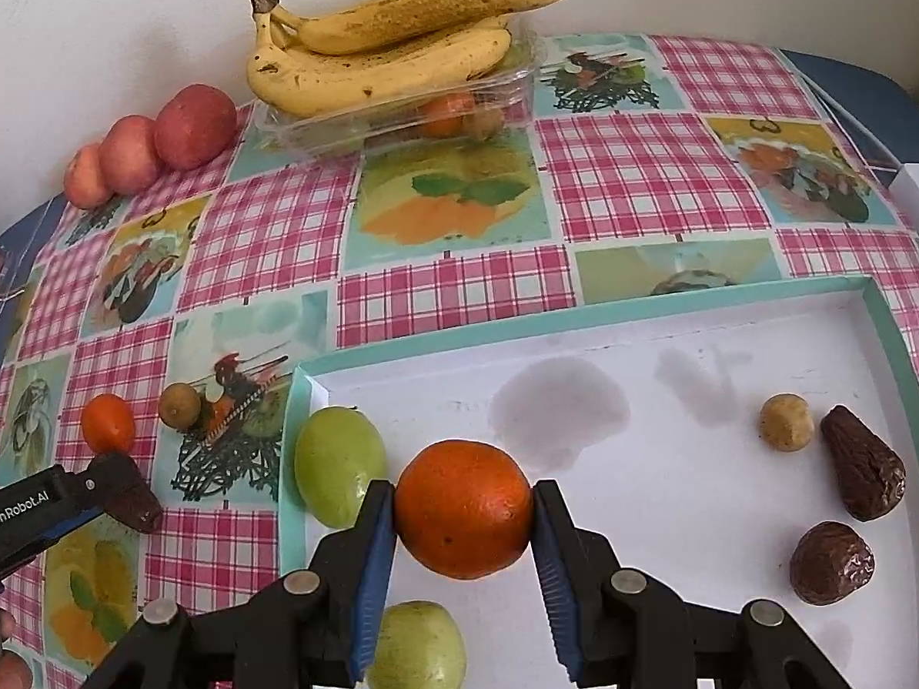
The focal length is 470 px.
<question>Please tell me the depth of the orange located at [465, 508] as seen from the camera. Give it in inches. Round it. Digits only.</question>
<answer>4</answer>
